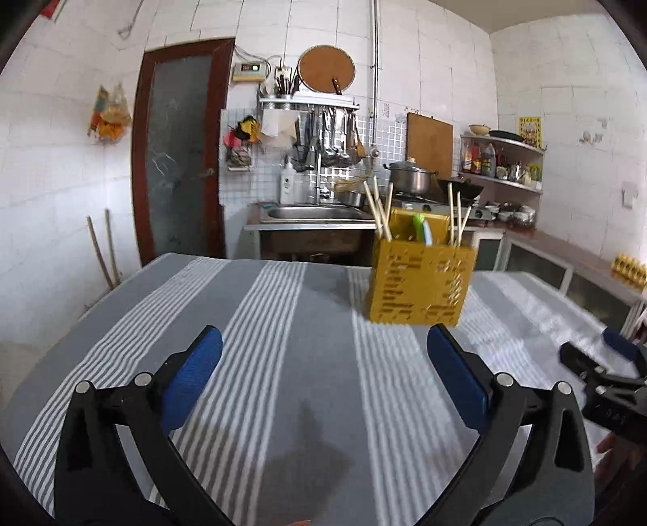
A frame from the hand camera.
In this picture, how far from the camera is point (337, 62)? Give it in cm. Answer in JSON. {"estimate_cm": 123.1}
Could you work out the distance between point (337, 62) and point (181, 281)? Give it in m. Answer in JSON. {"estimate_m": 1.555}
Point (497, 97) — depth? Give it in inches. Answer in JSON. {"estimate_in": 60.9}
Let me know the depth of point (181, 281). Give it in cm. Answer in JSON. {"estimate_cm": 42.7}
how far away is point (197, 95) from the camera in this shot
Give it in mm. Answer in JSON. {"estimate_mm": 1146}
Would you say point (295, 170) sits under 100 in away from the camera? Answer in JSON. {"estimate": true}
